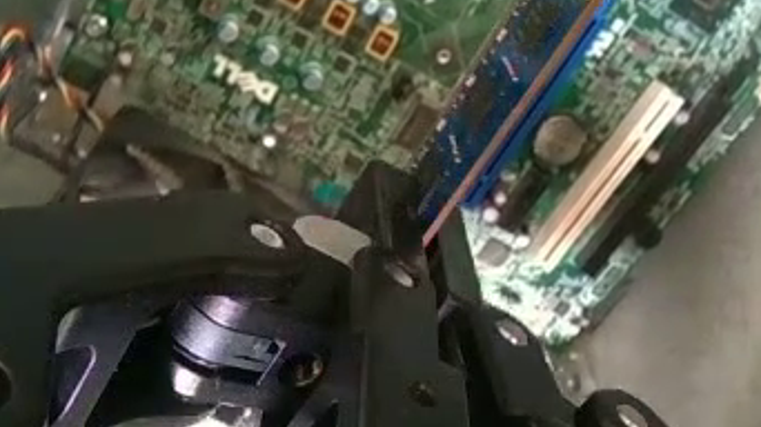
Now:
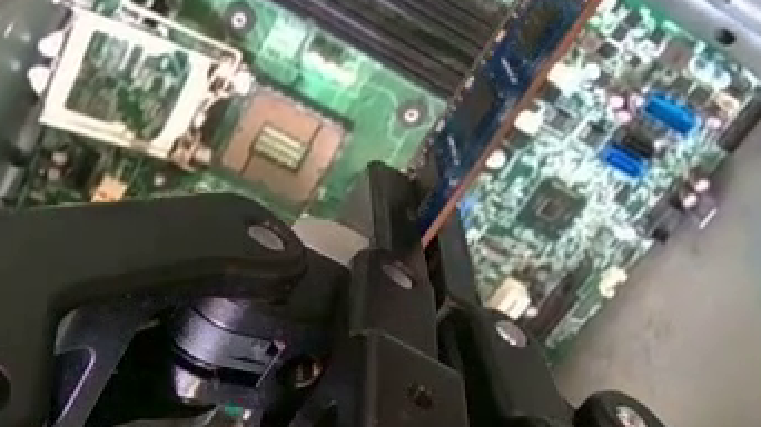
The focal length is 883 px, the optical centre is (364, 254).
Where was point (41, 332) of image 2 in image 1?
on the gripper
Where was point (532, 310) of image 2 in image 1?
[682, 116]
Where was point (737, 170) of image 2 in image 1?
out of view
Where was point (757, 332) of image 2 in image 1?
out of view
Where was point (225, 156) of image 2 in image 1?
out of view
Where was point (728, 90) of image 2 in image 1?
out of view
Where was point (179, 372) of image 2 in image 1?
on the gripper
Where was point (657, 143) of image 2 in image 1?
out of view
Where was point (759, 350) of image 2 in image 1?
out of view
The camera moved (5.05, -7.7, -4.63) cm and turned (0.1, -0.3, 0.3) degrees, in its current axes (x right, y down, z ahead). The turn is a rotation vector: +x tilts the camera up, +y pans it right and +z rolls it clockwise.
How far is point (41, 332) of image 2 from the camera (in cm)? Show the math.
Match in image 1: it moves with the camera, so can't triangulate
Depth: about 7.8 cm
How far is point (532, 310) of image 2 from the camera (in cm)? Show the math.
Match in image 1: (682, 116)
Lens distortion: small
Without the rotation = (682, 116) rotated by (-0.1, 0.3, -0.3) degrees = (686, 116)
Parallax in y = 116 - 310 = -194 px
Pixels from centre = 116 - 254 = -138 px
Depth = (focal length * move down - pixels from centre * move ahead) / parallax = (883 * (-7.7) - (-138) * (-4.63)) / (-194) = (-6799.1 - 638.94) / (-194) = -7438.04 / (-194) = 38.3 cm
